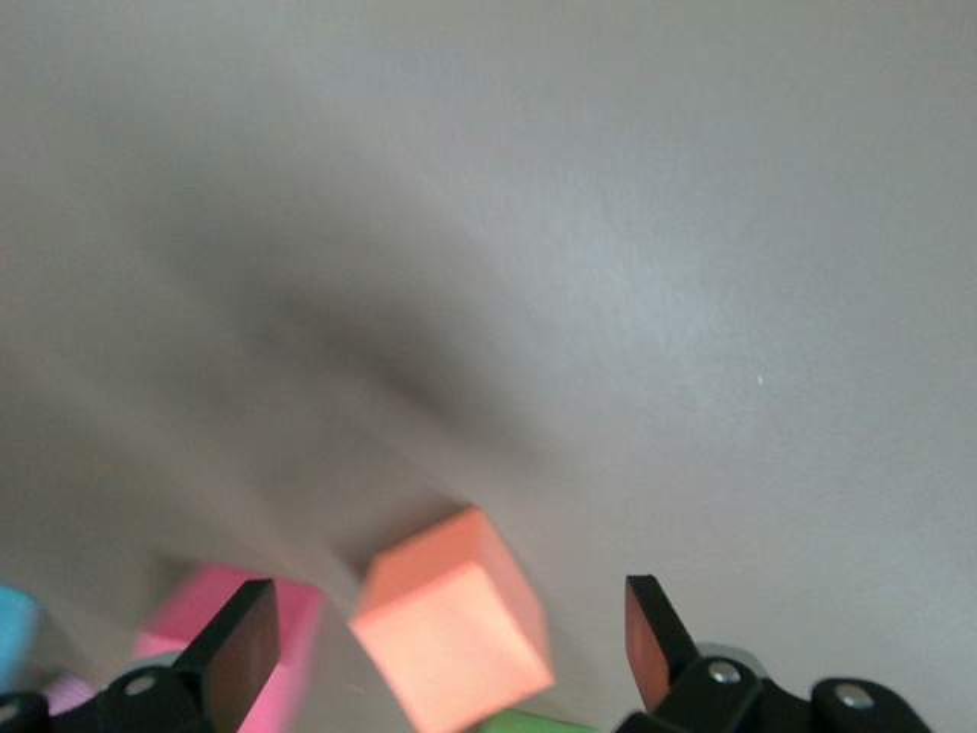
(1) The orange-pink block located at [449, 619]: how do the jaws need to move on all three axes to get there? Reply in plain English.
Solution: 5 millimeters to the left, 45 millimeters down and 61 millimeters forward from the fingertips.
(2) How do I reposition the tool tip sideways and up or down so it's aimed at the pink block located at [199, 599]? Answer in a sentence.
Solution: Move 122 millimeters to the left and 57 millimeters down.
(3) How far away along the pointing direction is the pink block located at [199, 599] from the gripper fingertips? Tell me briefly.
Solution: 98 millimeters or so.
